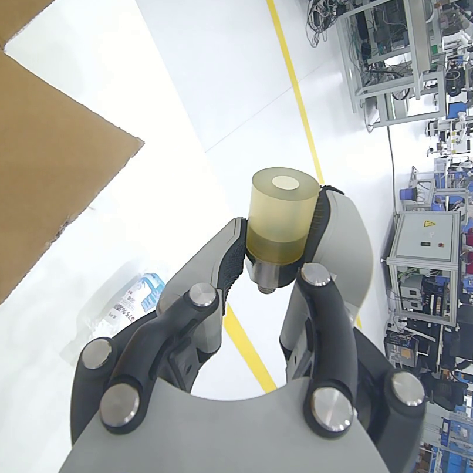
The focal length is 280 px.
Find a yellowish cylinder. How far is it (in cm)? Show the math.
Position in the image: (284, 195)
Edge pixels: (266, 262), (289, 168)
Span in pixels = sqrt((289 - 266)^2 + (262 - 168)^2) = 97 px
True span: about 3.7 cm
Depth = focal length * true span / span in pixels = 280 * 3.7 / 97 = 10.7 cm
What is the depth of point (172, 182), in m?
0.500
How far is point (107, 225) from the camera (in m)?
0.411
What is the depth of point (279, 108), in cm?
200.4
